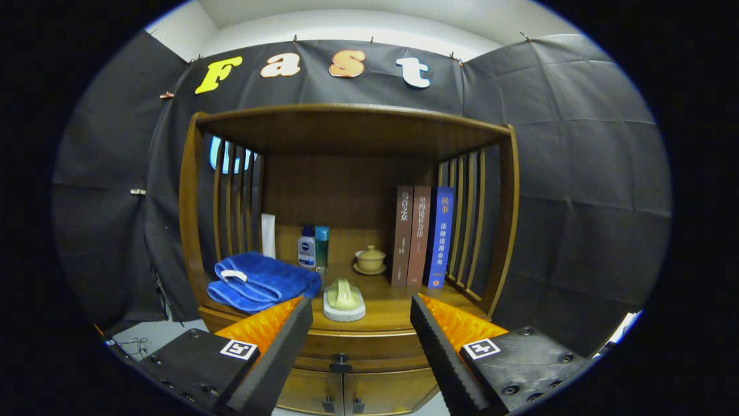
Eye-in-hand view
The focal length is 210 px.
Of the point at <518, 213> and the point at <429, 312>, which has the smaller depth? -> the point at <429, 312>
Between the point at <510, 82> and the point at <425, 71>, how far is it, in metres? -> 0.531m
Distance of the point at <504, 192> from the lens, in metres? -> 0.305m
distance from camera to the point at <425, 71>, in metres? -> 1.027m
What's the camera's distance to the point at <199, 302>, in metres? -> 0.252m
